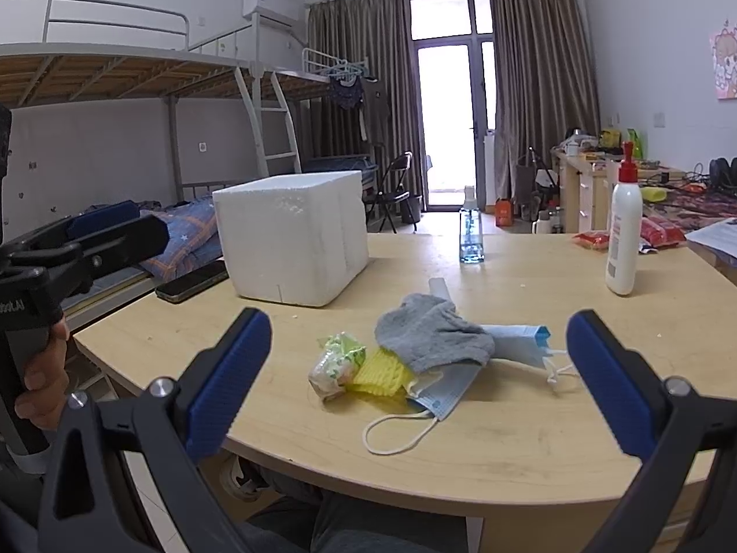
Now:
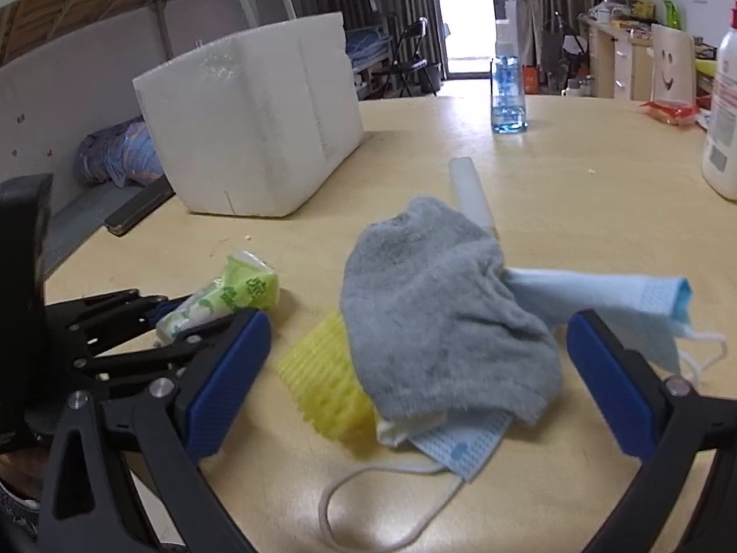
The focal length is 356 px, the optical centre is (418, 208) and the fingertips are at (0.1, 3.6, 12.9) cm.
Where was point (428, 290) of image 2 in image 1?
[423, 323]
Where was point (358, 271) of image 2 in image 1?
[383, 332]
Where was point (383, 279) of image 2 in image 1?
[398, 332]
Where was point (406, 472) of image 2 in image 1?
[409, 418]
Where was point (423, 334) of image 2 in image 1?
[424, 338]
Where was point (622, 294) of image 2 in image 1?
[515, 331]
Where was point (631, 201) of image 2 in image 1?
[547, 302]
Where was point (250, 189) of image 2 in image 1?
[299, 285]
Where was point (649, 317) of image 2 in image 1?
[526, 338]
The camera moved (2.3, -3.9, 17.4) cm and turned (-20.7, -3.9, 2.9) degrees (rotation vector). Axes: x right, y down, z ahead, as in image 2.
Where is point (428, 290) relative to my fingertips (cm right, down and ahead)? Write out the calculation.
In image 1: (423, 323)
Lens distortion: too large to triangulate
Depth ≈ 13.4 cm
Right of the camera = (x - centre x) * depth / focal length = (428 - 418) * 13.4 / 356 = 0.4 cm
Down from the camera = (y - centre y) * depth / focal length = (290 - 208) * 13.4 / 356 = 3.1 cm
From the fingertips = (right, down, depth) - fingertips = (0.4, 3.1, 13.4) - (0.1, 3.6, 12.9) = (0.3, -0.5, 0.5) cm
Between the fingers? maybe
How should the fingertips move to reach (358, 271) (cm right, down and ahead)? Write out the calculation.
In image 1: (383, 332)
Lens distortion: too large to triangulate
Depth ≈ 18.1 cm
Right of the camera = (x - centre x) * depth / focal length = (358 - 418) * 18.1 / 356 = -3.1 cm
Down from the camera = (y - centre y) * depth / focal length = (271 - 208) * 18.1 / 356 = 3.2 cm
From the fingertips = (right, down, depth) - fingertips = (-3.1, 3.2, 18.1) - (0.1, 3.6, 12.9) = (-3.2, -0.4, 5.2) cm
Between the fingers? no
